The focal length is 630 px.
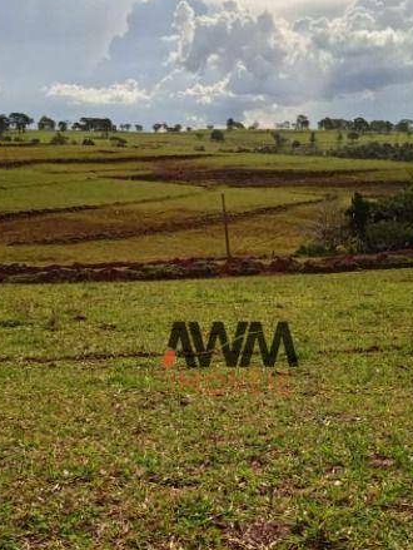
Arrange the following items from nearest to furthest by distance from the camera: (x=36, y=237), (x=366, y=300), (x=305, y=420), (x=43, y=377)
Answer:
(x=305, y=420)
(x=43, y=377)
(x=366, y=300)
(x=36, y=237)

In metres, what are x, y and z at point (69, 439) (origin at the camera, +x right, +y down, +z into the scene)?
(-2.49, 2.98, 11.13)

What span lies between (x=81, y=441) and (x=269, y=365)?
6802mm

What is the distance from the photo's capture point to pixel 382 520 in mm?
8018

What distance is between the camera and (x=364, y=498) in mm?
8614

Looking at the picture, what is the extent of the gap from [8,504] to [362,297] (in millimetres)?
19965

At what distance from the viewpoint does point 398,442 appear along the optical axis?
1055 centimetres

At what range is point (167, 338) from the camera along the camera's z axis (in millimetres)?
19691

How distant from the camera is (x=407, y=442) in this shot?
10.5m

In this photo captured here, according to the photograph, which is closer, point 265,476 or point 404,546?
point 404,546

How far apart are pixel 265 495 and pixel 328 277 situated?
2566 cm

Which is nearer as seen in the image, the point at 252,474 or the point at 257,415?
the point at 252,474

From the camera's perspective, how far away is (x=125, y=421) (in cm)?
1208

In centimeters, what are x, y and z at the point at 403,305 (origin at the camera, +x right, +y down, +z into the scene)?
(752, 118, 2388)

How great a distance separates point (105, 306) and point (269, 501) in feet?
57.9

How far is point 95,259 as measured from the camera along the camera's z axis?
57.5m

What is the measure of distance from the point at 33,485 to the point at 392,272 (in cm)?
2888

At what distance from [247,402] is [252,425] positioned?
60.5 inches

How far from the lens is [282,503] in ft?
28.1

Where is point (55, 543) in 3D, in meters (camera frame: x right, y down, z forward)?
(-1.92, 3.42, 7.71)

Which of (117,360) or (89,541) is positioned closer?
(89,541)

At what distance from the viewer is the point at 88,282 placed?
3424cm

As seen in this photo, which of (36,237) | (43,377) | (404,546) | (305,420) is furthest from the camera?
(36,237)
